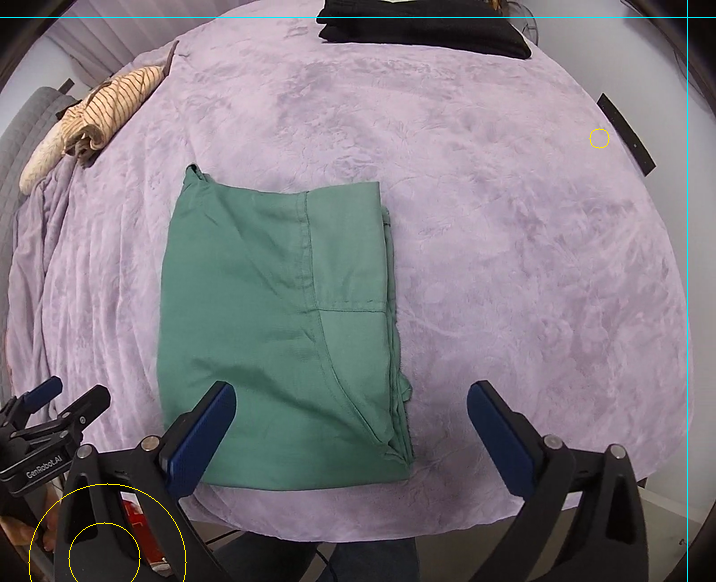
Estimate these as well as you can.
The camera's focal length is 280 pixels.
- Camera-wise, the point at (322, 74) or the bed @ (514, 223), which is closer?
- Should be the bed @ (514, 223).
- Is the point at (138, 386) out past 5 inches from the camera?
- Yes.
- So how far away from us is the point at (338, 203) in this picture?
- Somewhere near 9.4 inches.
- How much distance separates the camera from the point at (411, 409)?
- It's 8.9 inches away.
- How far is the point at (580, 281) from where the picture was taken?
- 8.4 inches from the camera.
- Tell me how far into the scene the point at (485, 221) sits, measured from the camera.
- I'd say 10.0 inches.
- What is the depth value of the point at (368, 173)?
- 11.3 inches or so.
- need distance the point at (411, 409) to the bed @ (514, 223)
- Estimated: 8.6 inches.
